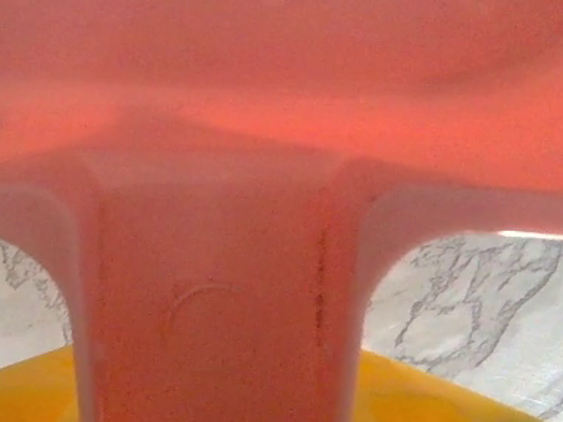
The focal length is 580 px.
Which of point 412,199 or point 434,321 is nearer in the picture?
point 412,199

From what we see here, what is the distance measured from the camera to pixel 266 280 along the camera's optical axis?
52mm

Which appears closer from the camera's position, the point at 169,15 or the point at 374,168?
the point at 374,168

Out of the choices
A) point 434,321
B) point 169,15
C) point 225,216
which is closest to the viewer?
point 225,216

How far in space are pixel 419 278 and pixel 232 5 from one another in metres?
0.08

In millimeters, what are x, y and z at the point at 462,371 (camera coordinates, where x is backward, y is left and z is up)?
(-150, -44, -39)

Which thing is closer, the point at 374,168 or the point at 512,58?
the point at 374,168

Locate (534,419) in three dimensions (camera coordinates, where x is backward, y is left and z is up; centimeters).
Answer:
(-6.9, -2.8, -2.3)

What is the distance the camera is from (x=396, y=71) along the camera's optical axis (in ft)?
0.28

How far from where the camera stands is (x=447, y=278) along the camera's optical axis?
131 mm

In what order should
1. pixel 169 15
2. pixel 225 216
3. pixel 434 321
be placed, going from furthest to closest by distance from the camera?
pixel 434 321 > pixel 169 15 > pixel 225 216

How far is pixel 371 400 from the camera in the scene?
72 mm

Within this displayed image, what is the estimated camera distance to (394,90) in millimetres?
84

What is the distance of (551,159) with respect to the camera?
6.5 centimetres

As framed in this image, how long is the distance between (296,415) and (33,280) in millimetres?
77

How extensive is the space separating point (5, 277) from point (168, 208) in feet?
0.26

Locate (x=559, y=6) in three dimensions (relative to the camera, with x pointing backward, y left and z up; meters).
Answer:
(-0.082, -0.038, 0.028)

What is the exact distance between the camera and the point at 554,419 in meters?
0.17

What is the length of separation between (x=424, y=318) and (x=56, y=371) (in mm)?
89

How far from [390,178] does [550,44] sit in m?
0.04

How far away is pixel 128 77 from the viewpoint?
0.08 meters

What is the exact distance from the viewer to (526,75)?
0.08 metres
